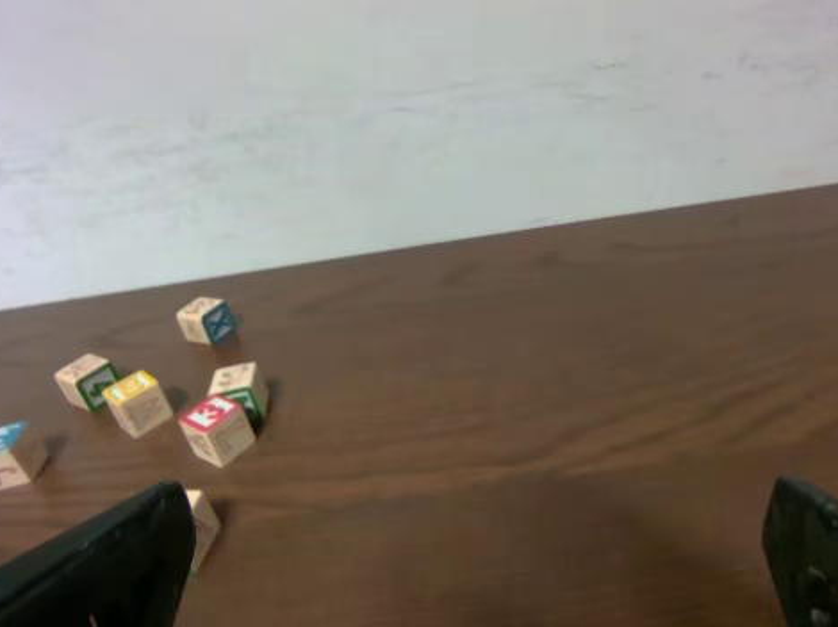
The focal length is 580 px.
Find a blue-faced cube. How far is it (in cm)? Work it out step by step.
Position in the image: (205, 319)
Endpoints: (183, 332), (229, 309)
Size in pixels = sqrt((229 - 183)**2 + (332 - 309)**2) = 51 px
Real size ~ 4.3 cm
Distance from the camera = focal length * real size / size in pixels = 580 * 4.3 / 51 = 48.9 cm
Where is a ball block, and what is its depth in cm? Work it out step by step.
Position in the image: (216, 426)
Endpoints: (200, 402), (235, 456)
Size in pixels = sqrt((235 - 200)**2 + (456 - 402)**2) = 64 px
Real size ~ 4.1 cm
Distance from the camera = focal length * real size / size in pixels = 580 * 4.1 / 64 = 37.2 cm
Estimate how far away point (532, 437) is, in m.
0.35
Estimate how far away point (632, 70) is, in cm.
54.0
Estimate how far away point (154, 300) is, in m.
0.58
